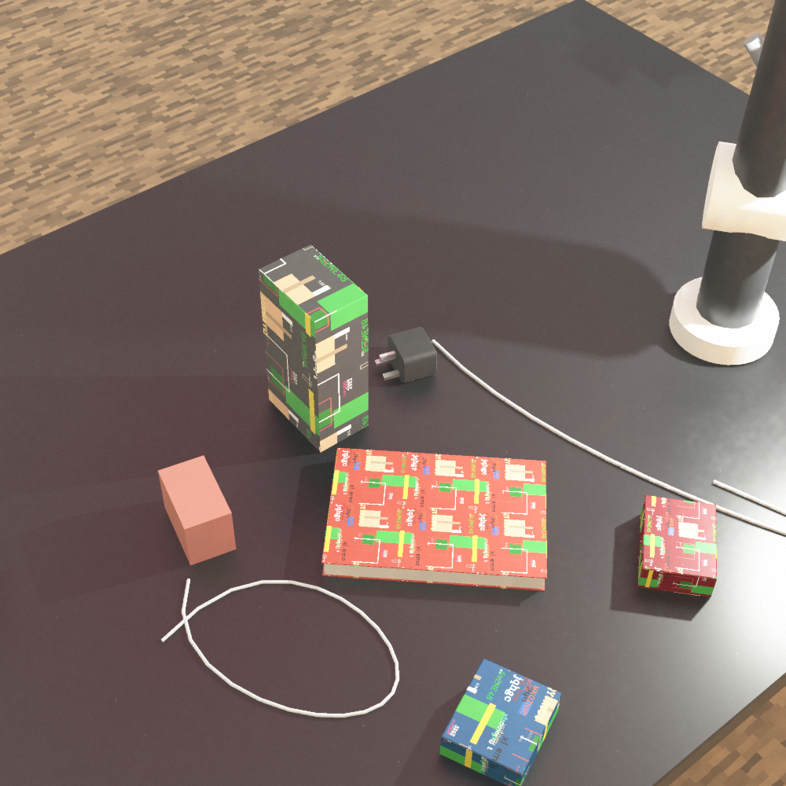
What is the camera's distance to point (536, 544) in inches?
47.08

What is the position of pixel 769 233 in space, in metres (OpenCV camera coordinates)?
(0.369, -0.157, 1.271)

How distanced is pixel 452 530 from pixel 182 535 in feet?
0.815

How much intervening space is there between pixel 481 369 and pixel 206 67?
1.754 metres

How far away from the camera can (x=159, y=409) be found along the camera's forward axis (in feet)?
4.377

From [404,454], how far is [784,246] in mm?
568

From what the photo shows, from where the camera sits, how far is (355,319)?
1.202 metres

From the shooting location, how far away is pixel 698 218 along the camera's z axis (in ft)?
5.120

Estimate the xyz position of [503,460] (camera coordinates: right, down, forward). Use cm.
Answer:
(10.8, 6.6, 126.6)

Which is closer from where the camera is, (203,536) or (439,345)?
(203,536)

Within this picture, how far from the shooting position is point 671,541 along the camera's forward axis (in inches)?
46.80

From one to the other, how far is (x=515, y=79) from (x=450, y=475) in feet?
2.382

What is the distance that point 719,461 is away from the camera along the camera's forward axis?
129.5 centimetres

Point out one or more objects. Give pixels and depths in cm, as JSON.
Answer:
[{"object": "book", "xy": [437, 519], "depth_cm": 121.4}, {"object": "charger", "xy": [409, 356], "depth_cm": 134.1}]

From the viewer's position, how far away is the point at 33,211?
2.546m

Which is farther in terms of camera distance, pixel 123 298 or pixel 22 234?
pixel 22 234

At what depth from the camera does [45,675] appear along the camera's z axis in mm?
1118

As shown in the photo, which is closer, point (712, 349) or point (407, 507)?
point (407, 507)
